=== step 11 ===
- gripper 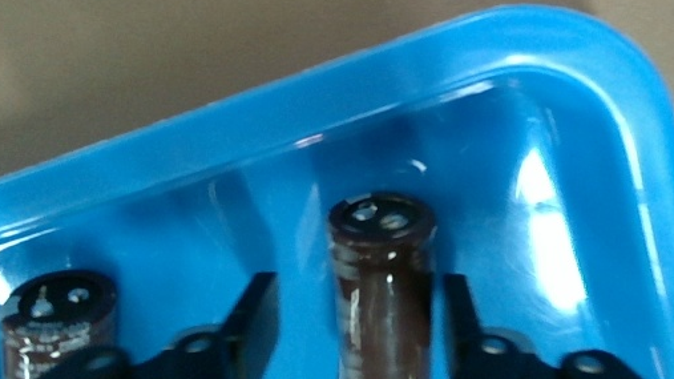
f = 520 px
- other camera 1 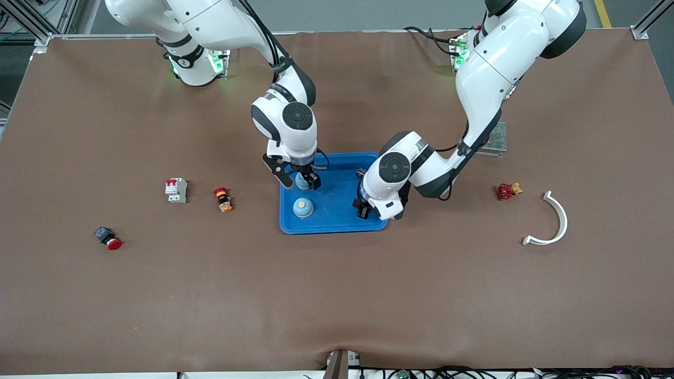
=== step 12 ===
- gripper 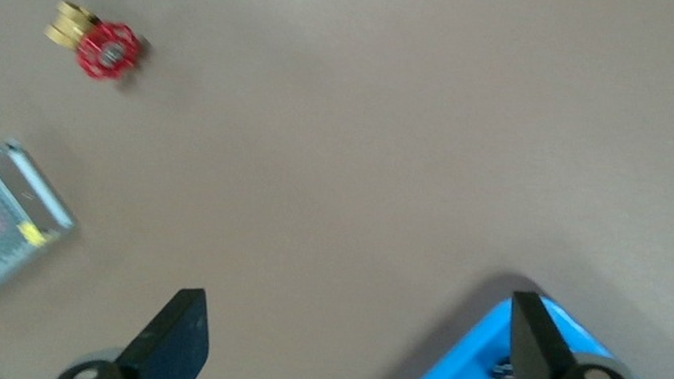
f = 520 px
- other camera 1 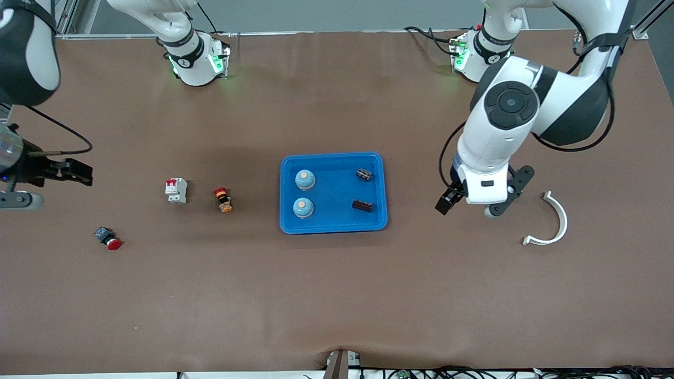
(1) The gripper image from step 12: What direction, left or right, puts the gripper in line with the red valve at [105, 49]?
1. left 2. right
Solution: 1
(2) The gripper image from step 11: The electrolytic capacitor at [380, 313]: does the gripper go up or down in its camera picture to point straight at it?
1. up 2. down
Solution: 1
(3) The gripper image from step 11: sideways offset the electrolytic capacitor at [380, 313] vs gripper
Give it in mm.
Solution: Right by 8 mm.
